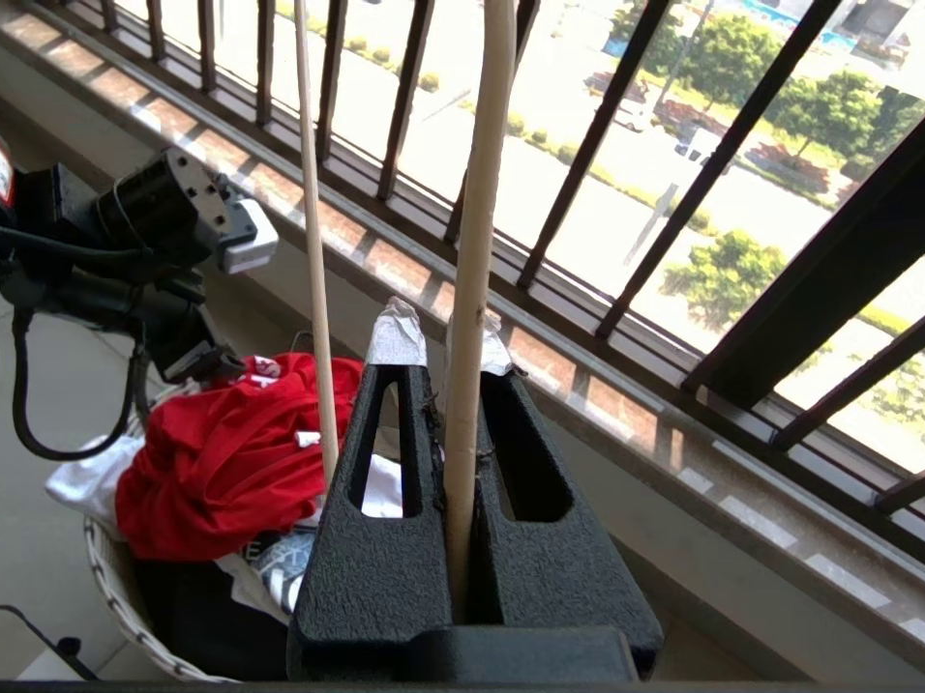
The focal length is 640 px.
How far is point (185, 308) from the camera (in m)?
0.419
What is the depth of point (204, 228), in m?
0.334
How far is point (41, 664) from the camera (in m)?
0.575
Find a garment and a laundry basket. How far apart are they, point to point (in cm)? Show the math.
Garment: pixel (224, 481), depth ≈ 55.1 cm
Laundry basket: pixel (108, 552), depth ≈ 58.7 cm
Gap across the image ≈ 14.0 cm
Depth gap = 58.7 − 55.1 = 3.6 cm
Distance = √(gap across the image² + depth gap²) = √(14.0² + 3.6²) = 14.5 cm
